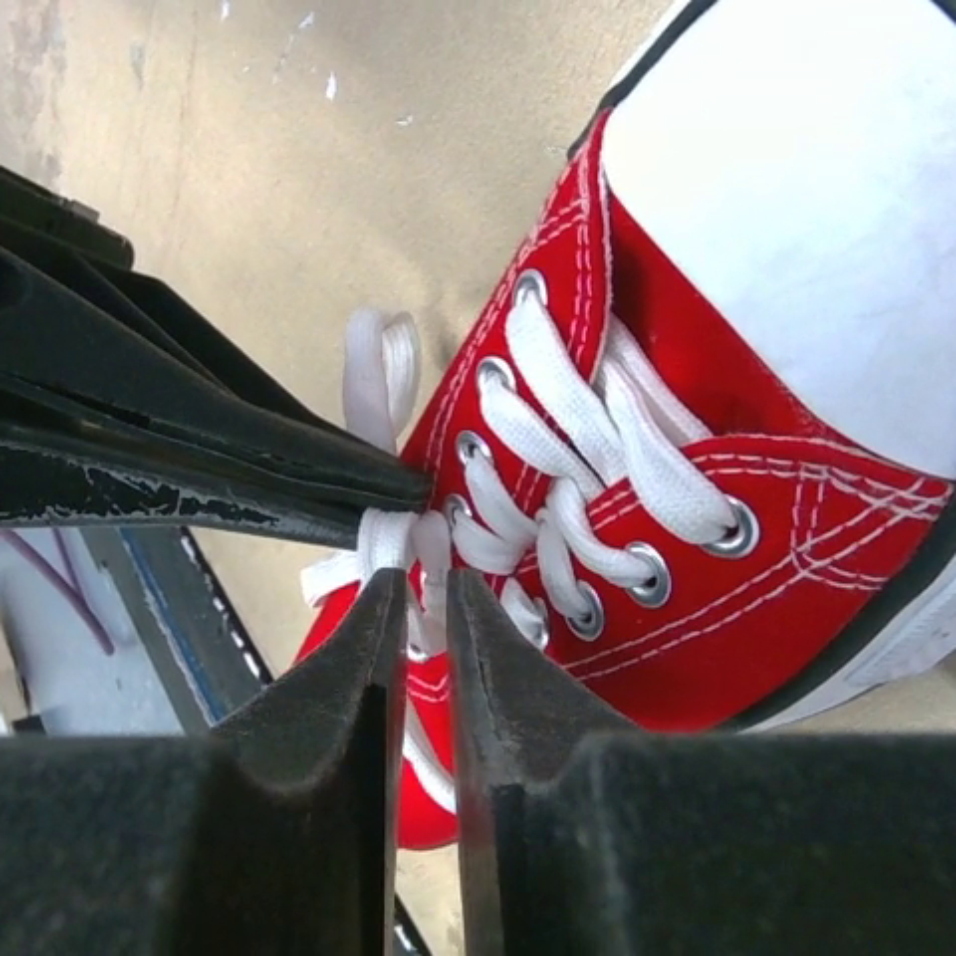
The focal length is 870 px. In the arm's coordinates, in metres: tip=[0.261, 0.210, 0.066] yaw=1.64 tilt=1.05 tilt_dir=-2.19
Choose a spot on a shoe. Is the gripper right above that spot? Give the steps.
Shoe: at (825, 359)
Spot straight below the gripper: (640, 516)
Offset right in the image: about 0.059 m
Offset up in the image: about 0.044 m
Image right, in the arm's axes = (cos(yaw), sin(yaw)) = (cos(1.64), sin(1.64)) = (-0.069, 0.998)
Image up, in the arm's axes = (-sin(yaw), cos(yaw)) = (-0.998, -0.069)
Move = offset right * image right + offset up * image up = 0.059 * (-0.069, 0.998) + 0.044 * (-0.998, -0.069) = (-0.048, 0.056) m
Target = tip + move = (0.261, 0.210) + (-0.048, 0.056) = (0.213, 0.266) m
Distance to move = sqrt((-0.048)^2 + 0.056^2) = 0.074 m
Lined up (within 0.02 m)? 0.074 >= 0.02, so no
